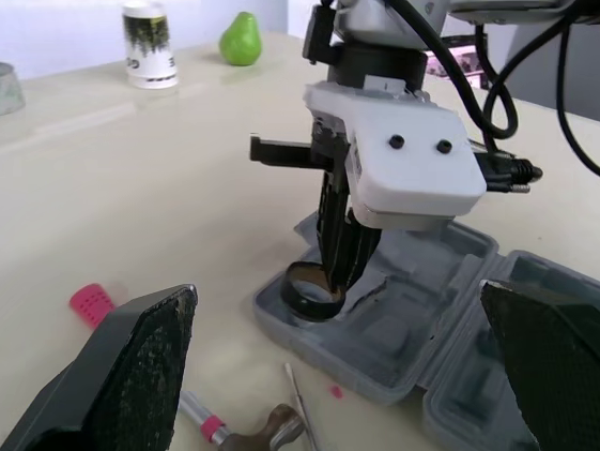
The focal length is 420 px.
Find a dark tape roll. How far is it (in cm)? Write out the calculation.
Location: (310, 310)
Edges: (288, 268), (333, 316)
Size in the image = sqrt((333 - 288)^2 + (316 - 268)^2) = 66 px
True size: about 4.2 cm
Depth = focal length * true size / size in the image = 420 * 4.2 / 66 = 26.7 cm
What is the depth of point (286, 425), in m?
0.229
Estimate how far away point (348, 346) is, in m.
0.272
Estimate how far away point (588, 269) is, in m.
0.367
